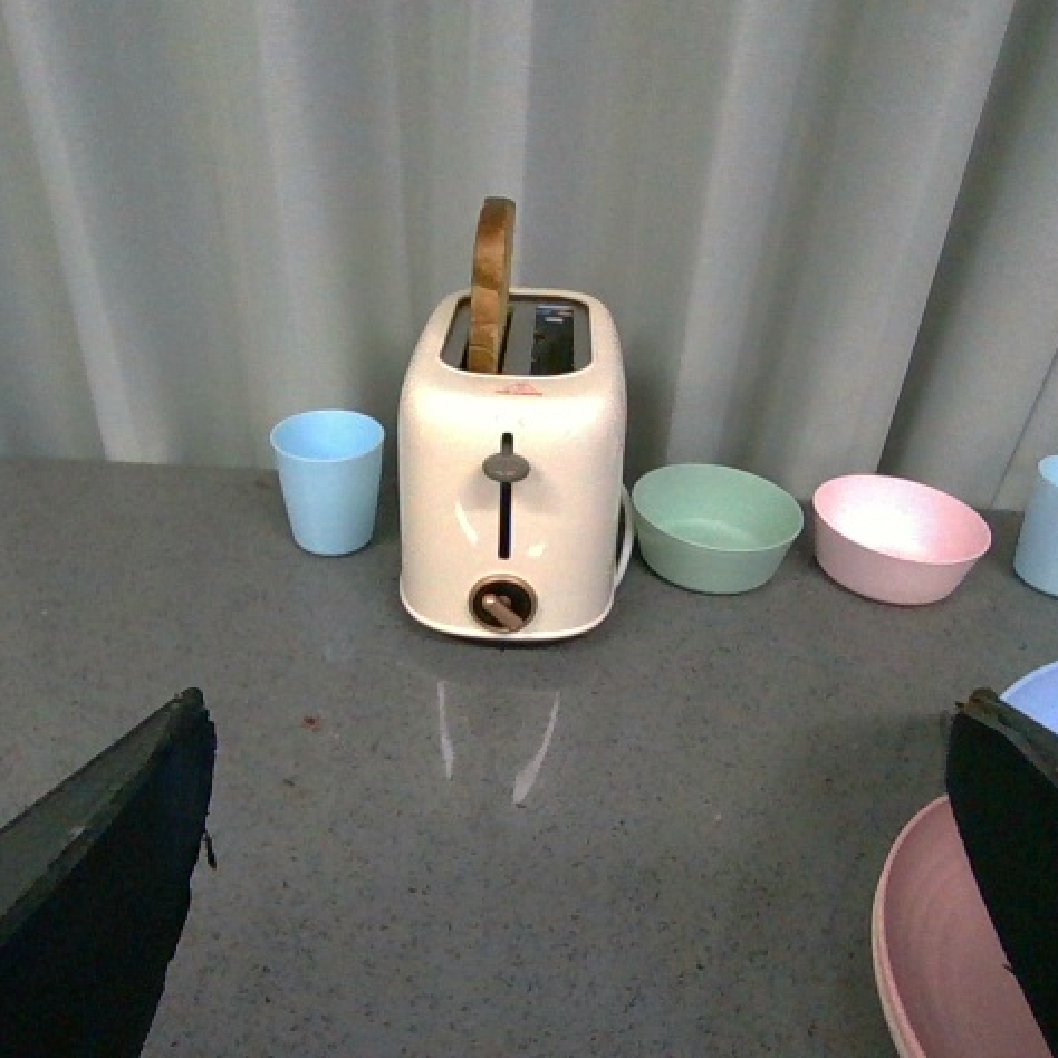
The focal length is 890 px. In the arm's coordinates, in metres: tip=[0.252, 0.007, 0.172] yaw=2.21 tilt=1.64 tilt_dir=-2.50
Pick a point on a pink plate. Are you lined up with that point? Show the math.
Pink plate: pixel (931, 1018)
Spot straight below the gripper: below the picture
Error right in the picture ~ 0.166 m
Error up in the picture ~ 0.141 m
Picture right, in the arm's axes = (cos(yaw), sin(yaw)) = (cos(2.21), sin(2.21)) = (-0.597, 0.803)
Picture up, in the arm's axes = (-sin(yaw), cos(yaw)) = (-0.803, -0.597)
Move = error right * picture right + error up * picture up = 0.166 * (-0.597, 0.803) + 0.141 * (-0.803, -0.597) = (-0.212, 0.049) m
New position = tip + move = (0.252, 0.007) + (-0.212, 0.049) = (0.040, 0.056) m
Length of the move = sqrt((-0.212)**2 + 0.049**2) = 0.218 m
Lined up (within 0.02 m)? 0.218 >= 0.02, so no
